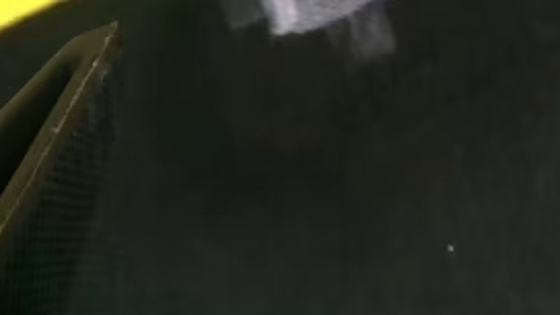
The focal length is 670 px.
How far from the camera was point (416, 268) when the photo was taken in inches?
9.27

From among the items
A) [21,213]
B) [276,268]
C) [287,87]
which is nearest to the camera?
[21,213]

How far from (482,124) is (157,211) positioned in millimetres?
110

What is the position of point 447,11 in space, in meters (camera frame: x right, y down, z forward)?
(0.052, -0.045, 0.200)

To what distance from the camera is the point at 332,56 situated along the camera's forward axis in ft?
0.634

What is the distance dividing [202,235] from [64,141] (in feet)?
0.361

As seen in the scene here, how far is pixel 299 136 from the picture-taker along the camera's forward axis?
200mm

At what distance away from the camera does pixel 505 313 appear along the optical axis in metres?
0.259

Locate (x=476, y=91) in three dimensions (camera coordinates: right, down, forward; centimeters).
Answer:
(6.5, -2.2, 21.5)

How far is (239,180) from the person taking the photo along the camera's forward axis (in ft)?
0.654

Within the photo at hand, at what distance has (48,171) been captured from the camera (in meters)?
0.090

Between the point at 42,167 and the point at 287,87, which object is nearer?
the point at 42,167

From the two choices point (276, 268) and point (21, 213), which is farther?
point (276, 268)

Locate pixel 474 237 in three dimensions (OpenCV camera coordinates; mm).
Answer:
(70, 29, 239)

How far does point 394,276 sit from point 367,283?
10 mm

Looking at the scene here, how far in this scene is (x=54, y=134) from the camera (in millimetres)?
94

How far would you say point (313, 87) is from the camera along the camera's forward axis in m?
0.196

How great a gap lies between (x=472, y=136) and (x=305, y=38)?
7.1cm

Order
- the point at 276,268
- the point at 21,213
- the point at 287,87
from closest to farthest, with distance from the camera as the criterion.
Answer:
the point at 21,213
the point at 287,87
the point at 276,268

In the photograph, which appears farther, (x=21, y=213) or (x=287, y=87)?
(x=287, y=87)

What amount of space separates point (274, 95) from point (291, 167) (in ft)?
0.079

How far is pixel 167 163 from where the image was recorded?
7.49 inches

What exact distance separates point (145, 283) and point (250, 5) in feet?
0.289
